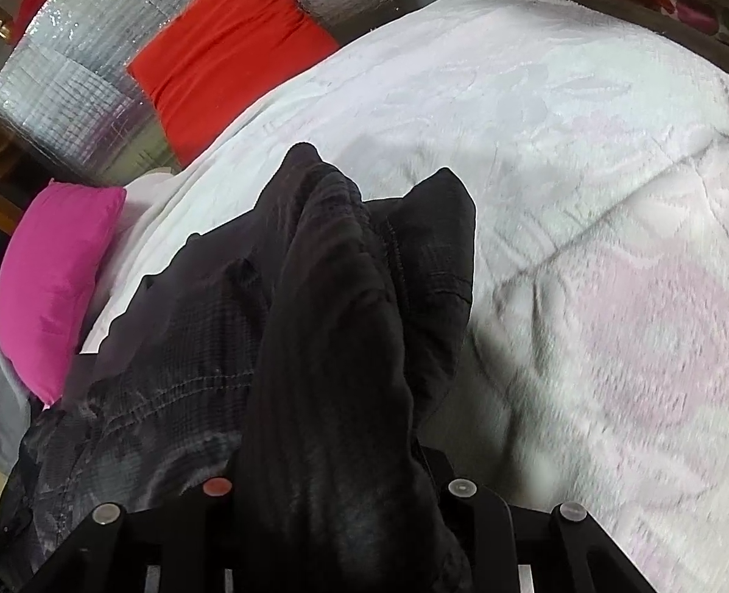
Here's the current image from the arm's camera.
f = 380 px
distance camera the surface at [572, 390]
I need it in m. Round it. 0.12m.
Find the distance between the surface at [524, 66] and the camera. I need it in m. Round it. Looks like 0.24m.
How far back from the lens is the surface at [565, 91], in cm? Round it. Depth: 20cm.
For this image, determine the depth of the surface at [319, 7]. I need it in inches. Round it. I'd estimate 25in.
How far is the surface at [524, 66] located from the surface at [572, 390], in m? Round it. I'd say 0.26m.
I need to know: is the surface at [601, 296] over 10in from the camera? Nope
